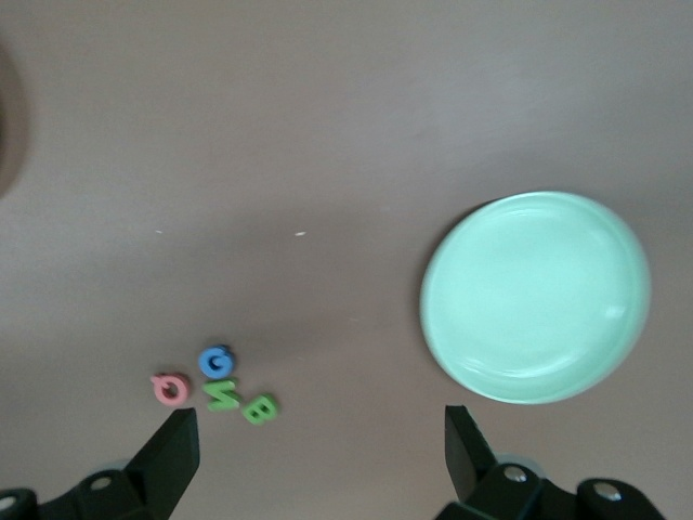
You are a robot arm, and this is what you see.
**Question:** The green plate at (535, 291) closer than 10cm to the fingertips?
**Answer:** no

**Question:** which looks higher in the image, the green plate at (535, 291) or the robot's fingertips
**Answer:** the green plate at (535, 291)

